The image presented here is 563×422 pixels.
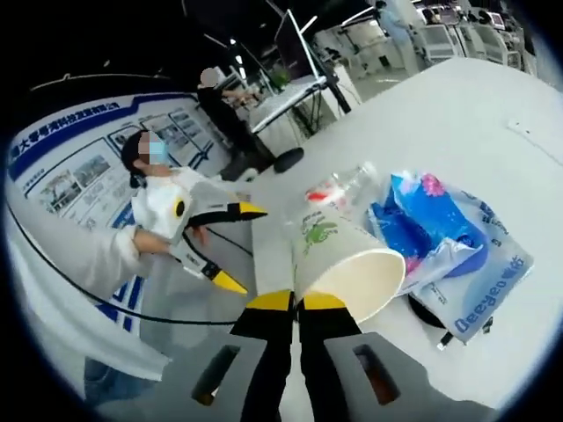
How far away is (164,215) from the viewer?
19.7cm

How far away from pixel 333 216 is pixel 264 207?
1.084 ft

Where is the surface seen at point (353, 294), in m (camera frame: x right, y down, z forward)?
(0.044, 0.063, 0.118)

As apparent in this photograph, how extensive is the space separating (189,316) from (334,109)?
1.98m

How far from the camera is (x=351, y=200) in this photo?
0.888ft

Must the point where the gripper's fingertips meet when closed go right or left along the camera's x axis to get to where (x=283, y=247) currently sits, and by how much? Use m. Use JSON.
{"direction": "left", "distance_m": 0.024}

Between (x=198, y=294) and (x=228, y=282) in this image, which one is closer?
(x=228, y=282)

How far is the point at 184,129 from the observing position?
3302 mm

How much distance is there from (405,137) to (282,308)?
380 millimetres

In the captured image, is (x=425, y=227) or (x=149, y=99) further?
(x=149, y=99)

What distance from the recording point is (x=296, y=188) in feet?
1.38

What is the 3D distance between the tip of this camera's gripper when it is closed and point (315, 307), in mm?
45

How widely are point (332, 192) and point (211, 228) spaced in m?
0.27

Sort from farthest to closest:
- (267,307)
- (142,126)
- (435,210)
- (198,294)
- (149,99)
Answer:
(149,99)
(142,126)
(198,294)
(435,210)
(267,307)

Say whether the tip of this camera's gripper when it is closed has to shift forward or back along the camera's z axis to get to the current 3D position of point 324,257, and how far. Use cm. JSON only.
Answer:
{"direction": "back", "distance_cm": 3.4}

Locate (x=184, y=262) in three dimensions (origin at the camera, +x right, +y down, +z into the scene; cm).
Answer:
(-14.9, 7.9, 22.1)

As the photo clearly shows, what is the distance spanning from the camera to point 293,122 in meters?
1.76

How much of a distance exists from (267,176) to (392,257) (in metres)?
0.50

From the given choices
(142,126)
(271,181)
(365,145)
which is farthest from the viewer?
(142,126)

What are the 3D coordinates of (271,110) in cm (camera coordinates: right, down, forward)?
(-6.0, -29.2, 51.3)

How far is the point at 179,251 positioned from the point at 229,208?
107mm

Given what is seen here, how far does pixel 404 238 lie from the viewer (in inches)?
6.64

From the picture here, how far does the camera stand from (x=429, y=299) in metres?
0.11

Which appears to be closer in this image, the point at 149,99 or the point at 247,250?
the point at 247,250

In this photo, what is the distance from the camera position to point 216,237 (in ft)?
1.20

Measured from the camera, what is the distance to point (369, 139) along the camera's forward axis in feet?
1.24

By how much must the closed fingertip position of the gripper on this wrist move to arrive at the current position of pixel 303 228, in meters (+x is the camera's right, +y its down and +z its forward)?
(-0.002, -0.039, 0.011)
